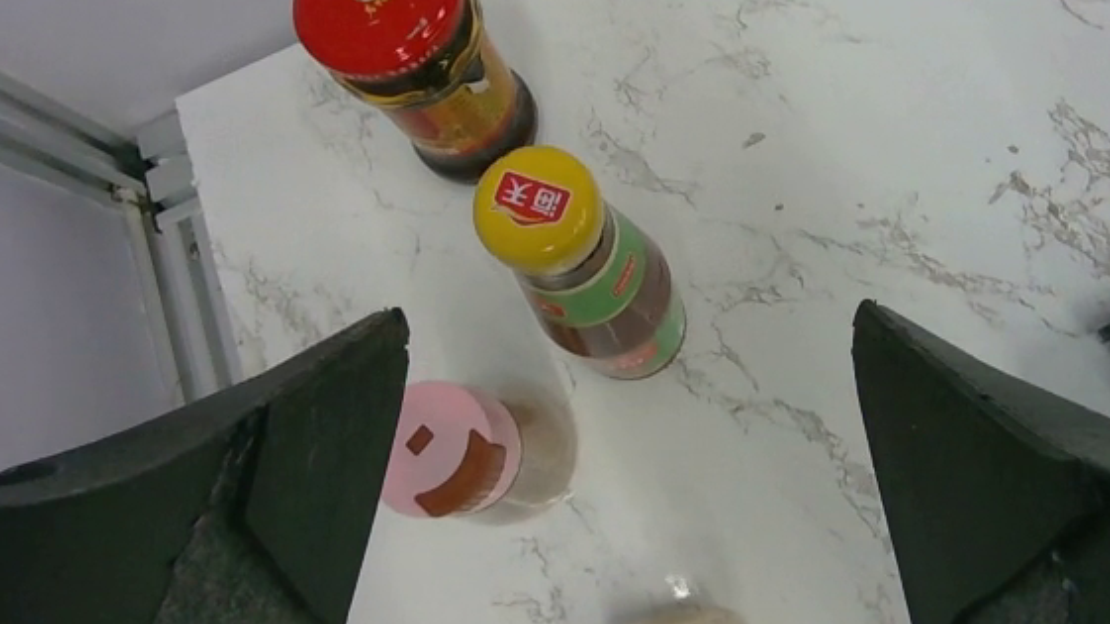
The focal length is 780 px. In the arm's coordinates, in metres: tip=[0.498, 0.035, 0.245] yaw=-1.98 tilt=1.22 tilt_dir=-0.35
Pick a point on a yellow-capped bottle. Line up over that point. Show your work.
Yellow-capped bottle: at (574, 258)
Going straight down, the gripper lands at: (715, 430)
Error right in the picture: about -0.022 m
Error up in the picture: about 0.029 m
Picture right, in the arm's axes = (cos(yaw), sin(yaw)) = (cos(-1.98), sin(-1.98)) = (-0.398, -0.917)
Picture up, in the arm's axes = (-sin(yaw), cos(yaw)) = (0.917, -0.398)
Move = error right * picture right + error up * picture up = -0.022 * (-0.398, -0.917) + 0.029 * (0.917, -0.398) = (0.035, 0.009) m
Goal = tip + move = (0.498, 0.035) + (0.035, 0.009) = (0.533, 0.044) m
Distance to move = sqrt(0.035^2 + 0.009^2) = 0.036 m
Already lined up (within 0.02 m)? 0.036 >= 0.02, so no
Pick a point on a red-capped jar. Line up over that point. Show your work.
Red-capped jar: at (400, 30)
Going straight down, the gripper lands at: (715, 430)
Error right in the picture: about -0.098 m
Error up in the picture: about 0.131 m
Picture right, in the arm's axes = (cos(yaw), sin(yaw)) = (cos(-1.98), sin(-1.98)) = (-0.398, -0.917)
Picture up, in the arm's axes = (-sin(yaw), cos(yaw)) = (0.917, -0.398)
Move = error right * picture right + error up * picture up = -0.098 * (-0.398, -0.917) + 0.131 * (0.917, -0.398) = (0.159, 0.038) m
Goal = tip + move = (0.498, 0.035) + (0.159, 0.038) = (0.657, 0.073) m
Distance to move = sqrt(0.159^2 + 0.038^2) = 0.163 m
Already lined up (within 0.02 m)? 0.163 >= 0.02, so no
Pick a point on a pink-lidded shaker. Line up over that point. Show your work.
Pink-lidded shaker: at (469, 450)
Going straight down, the gripper lands at: (715, 430)
Error right in the picture: about -0.076 m
Error up in the picture: about -0.014 m
Picture right, in the arm's axes = (cos(yaw), sin(yaw)) = (cos(-1.98), sin(-1.98)) = (-0.398, -0.917)
Picture up, in the arm's axes = (-sin(yaw), cos(yaw)) = (0.917, -0.398)
Move = error right * picture right + error up * picture up = -0.076 * (-0.398, -0.917) + (-0.014) * (0.917, -0.398) = (0.017, 0.075) m
Goal = tip + move = (0.498, 0.035) + (0.017, 0.075) = (0.515, 0.110) m
Distance to move = sqrt(0.017^2 + 0.075^2) = 0.077 m
Already lined up (within 0.02 m)? 0.077 >= 0.02, so no
